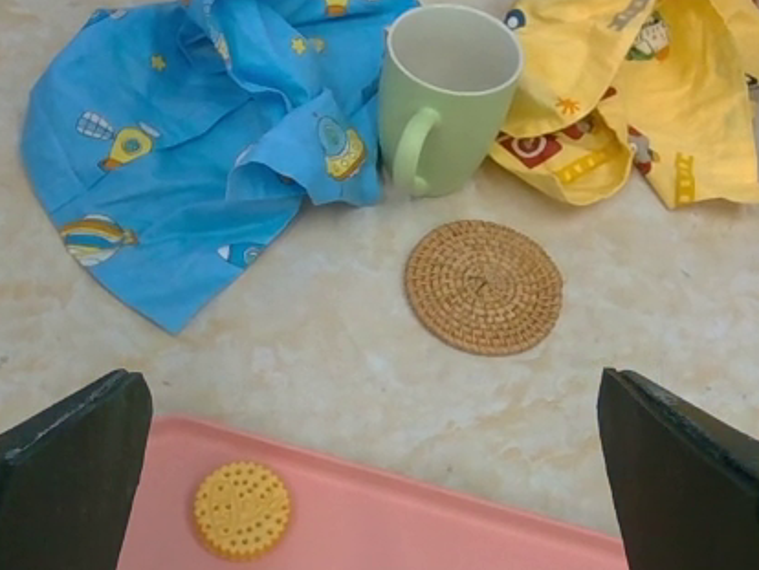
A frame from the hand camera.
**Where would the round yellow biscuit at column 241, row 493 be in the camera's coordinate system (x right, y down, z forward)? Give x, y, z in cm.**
(-6.4, 10.2, 39.1)

